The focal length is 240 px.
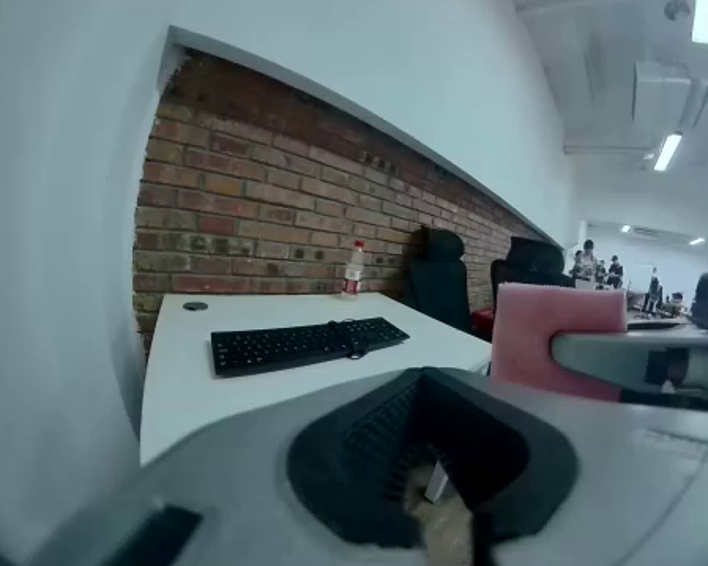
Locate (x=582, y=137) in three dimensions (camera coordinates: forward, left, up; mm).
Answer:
(1948, -3073, 2017)

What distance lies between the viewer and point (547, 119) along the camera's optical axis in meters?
1.583

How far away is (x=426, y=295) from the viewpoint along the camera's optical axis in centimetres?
101.8

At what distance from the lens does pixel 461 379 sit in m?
0.089

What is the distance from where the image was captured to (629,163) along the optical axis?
1844mm

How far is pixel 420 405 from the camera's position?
10.0 cm

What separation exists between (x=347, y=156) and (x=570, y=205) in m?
4.167

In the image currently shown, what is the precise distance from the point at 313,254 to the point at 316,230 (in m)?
0.087

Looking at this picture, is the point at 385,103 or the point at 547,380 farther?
the point at 385,103

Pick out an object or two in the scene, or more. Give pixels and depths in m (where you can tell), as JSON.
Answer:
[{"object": "bottle", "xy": [357, 270], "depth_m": 0.869}, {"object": "table", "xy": [180, 377]}, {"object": "cloth", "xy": [525, 336], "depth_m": 0.138}]

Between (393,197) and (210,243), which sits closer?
(210,243)

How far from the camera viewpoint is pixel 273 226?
2.574 ft

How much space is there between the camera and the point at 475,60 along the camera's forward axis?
84.0 cm

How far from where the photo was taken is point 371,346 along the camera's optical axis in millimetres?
553

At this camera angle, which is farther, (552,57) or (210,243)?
(552,57)

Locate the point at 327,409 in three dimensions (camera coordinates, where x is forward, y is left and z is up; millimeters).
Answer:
(74, 10, -40)

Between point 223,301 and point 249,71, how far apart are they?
2.293 feet

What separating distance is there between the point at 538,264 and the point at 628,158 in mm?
3740
